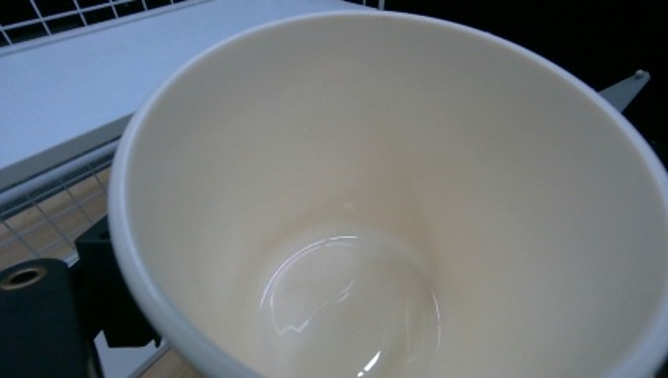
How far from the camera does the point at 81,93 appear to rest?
191 millimetres

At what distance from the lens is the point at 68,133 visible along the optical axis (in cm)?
16.2

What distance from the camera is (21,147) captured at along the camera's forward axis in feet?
0.502

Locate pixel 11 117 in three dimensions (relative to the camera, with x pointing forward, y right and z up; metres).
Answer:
(0.170, -0.162, 0.036)

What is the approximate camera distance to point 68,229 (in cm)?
38.7

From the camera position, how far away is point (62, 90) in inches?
7.64

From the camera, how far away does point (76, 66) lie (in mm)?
219

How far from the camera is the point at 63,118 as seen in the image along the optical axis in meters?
0.171

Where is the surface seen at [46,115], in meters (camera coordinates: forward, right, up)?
(0.172, -0.146, 0.037)

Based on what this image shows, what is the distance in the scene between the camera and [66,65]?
22.0 centimetres

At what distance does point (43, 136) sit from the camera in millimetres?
159
